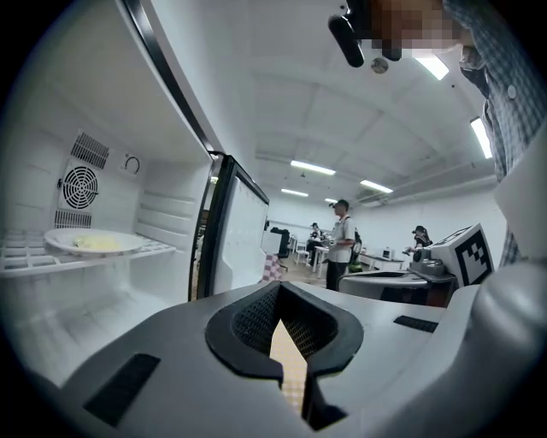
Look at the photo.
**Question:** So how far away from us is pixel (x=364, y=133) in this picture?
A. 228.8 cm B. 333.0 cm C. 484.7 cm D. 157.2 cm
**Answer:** A

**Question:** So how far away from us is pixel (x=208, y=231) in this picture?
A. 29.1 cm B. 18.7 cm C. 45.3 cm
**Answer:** A

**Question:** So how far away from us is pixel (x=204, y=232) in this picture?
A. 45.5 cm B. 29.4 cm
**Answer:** B

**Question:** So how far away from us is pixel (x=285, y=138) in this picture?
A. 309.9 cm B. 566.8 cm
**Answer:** A

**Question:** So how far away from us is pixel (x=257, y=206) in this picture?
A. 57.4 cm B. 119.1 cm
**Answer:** A

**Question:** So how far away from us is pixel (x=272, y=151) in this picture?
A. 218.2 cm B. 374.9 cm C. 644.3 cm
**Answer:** B

